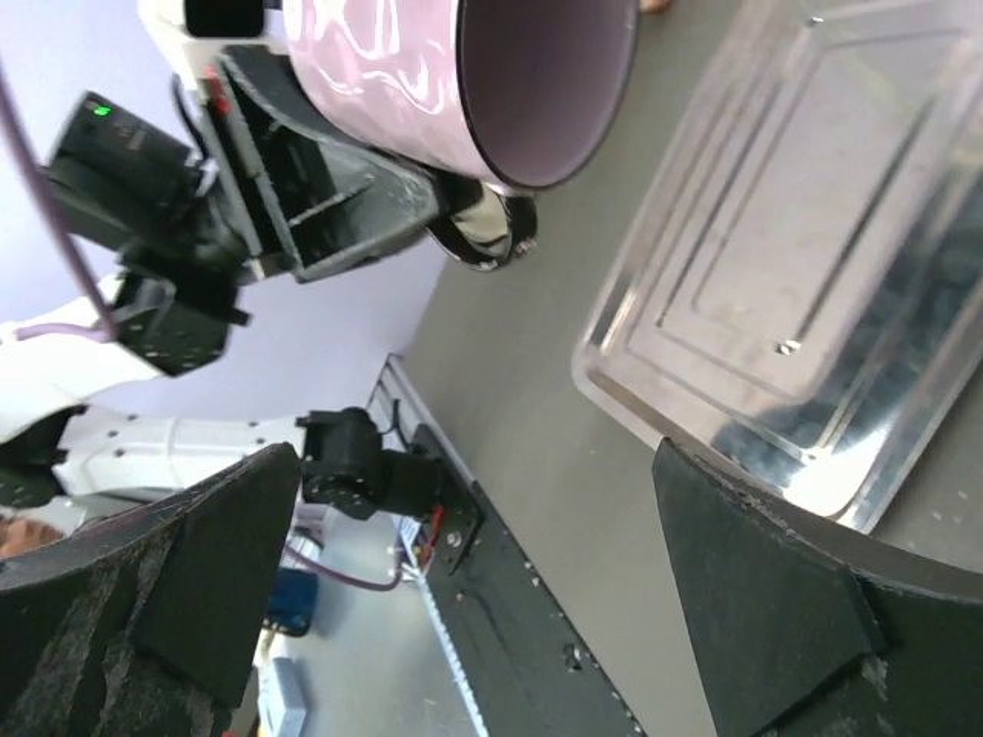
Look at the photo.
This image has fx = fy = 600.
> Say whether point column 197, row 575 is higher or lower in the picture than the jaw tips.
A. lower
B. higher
A
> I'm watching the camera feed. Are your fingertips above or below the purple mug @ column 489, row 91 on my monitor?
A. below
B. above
A
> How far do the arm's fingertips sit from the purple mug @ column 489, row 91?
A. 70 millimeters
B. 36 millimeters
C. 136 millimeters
C
